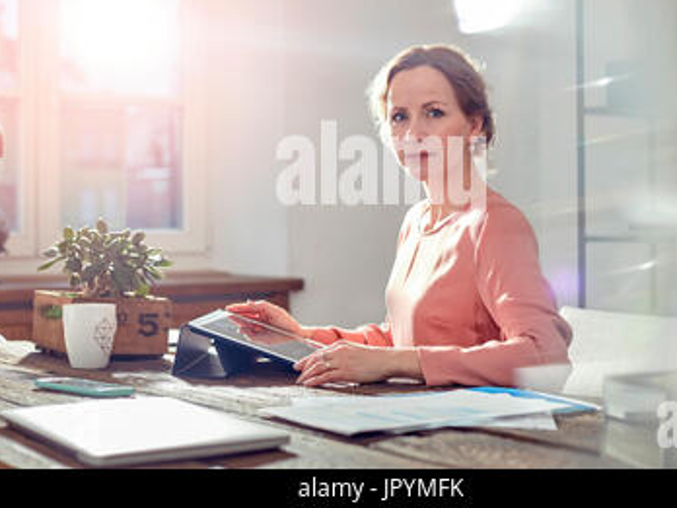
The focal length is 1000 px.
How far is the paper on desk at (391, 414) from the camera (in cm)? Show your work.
Opposite edges: (267, 416), (556, 405)
Physical size ≈ 31.8 cm
Size in the image = √((556 - 267)² + (416 - 405)²) = 289 px
Distance from the camera = focal length · physical size / size in the image = 1000 · 31.8 / 289 = 110.0 cm
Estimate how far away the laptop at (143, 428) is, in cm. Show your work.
Opposite edges: (0, 413), (288, 441)
Physical size ≈ 27.5 cm
Size in the image = √((288 - 0)² + (441 - 413)²) = 289 px
Distance from the camera = focal length · physical size / size in the image = 1000 · 27.5 / 289 = 95.2 cm
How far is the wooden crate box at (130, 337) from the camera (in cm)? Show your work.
Opposite edges: (31, 321), (170, 326)
Physical size ≈ 23.5 cm
Size in the image = √((170 - 31)² + (326 - 321)²) = 139 px
Distance from the camera = focal length · physical size / size in the image = 1000 · 23.5 / 139 = 169.1 cm
